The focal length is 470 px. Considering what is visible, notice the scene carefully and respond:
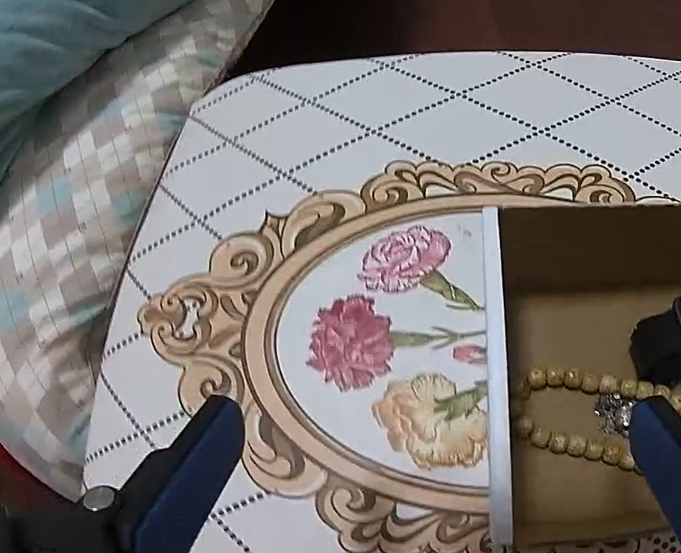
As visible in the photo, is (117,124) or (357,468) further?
(117,124)

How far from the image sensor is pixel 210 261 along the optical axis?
0.278 m

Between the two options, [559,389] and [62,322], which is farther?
[62,322]

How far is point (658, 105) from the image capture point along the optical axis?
0.249 metres

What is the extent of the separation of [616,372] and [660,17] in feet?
4.107

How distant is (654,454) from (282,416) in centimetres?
17.4

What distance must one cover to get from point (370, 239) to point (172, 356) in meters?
0.131

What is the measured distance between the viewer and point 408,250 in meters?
0.247

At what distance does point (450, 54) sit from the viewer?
0.313 meters

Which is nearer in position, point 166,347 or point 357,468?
point 357,468

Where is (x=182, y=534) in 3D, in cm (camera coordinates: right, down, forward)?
(-3.4, 5.1, 8.1)

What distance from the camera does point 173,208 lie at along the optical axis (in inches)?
12.03

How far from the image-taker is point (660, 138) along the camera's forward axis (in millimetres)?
238

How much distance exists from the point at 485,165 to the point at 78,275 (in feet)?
0.938

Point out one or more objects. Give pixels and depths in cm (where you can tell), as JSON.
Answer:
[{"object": "open cardboard box", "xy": [495, 368], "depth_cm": 13.8}, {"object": "wooden bead bracelet", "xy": [574, 416]}]

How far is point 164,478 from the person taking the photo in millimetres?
83

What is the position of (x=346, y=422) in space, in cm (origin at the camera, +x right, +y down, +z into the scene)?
(0.1, 6.8, 21.4)

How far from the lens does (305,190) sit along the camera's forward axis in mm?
284
